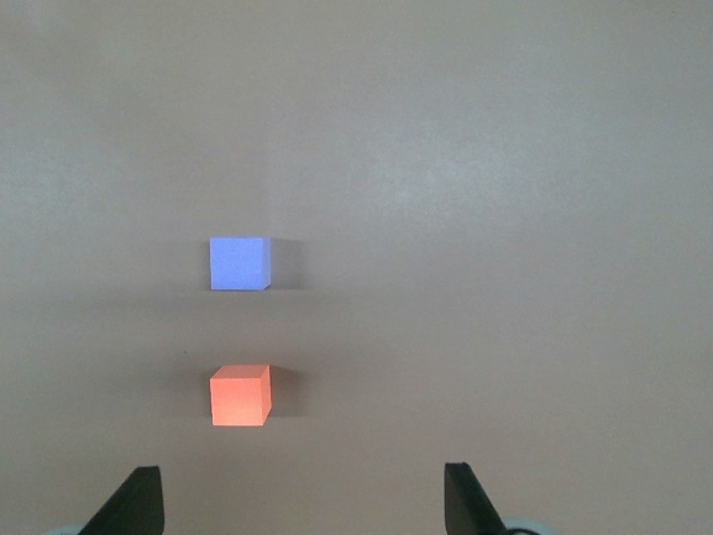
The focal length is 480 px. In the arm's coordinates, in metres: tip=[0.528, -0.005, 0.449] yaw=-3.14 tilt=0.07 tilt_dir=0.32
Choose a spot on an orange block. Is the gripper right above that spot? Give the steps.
Orange block: pixel (240, 388)
Going straight down, the gripper lands at: (348, 296)
Offset right in the image ≈ -0.128 m
Offset up in the image ≈ -0.105 m
Image right, in the arm's axes = (cos(yaw), sin(yaw)) = (cos(-3.14), sin(-3.14)) = (-1.000, -0.002)
Image up, in the arm's axes = (-sin(yaw), cos(yaw)) = (0.002, -1.000)
Move = offset right × image right + offset up × image up = -0.128 × (-1.000, -0.002) + (-0.105) × (0.002, -1.000) = (0.128, 0.105) m
Goal = tip + move = (0.528, -0.005) + (0.128, 0.105) = (0.656, 0.100) m
Length of the move = √(0.128² + 0.105²) = 0.166 m
Lined up (within 0.02 m)? 0.166 ≥ 0.02, so no
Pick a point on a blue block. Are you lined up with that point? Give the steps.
Blue block: pixel (240, 260)
Going straight down, the gripper lands at: (348, 296)
Offset right in the image ≈ -0.122 m
Offset up in the image ≈ 0.050 m
Image right, in the arm's axes = (cos(yaw), sin(yaw)) = (cos(-3.14), sin(-3.14)) = (-1.000, -0.002)
Image up, in the arm's axes = (-sin(yaw), cos(yaw)) = (0.002, -1.000)
Move = offset right × image right + offset up × image up = -0.122 × (-1.000, -0.002) + 0.050 × (0.002, -1.000) = (0.122, -0.050) m
Goal = tip + move = (0.528, -0.005) + (0.122, -0.050) = (0.650, -0.055) m
Length of the move = √(0.122² + (-0.050)²) = 0.132 m
Lined up (within 0.02 m)? 0.132 ≥ 0.02, so no
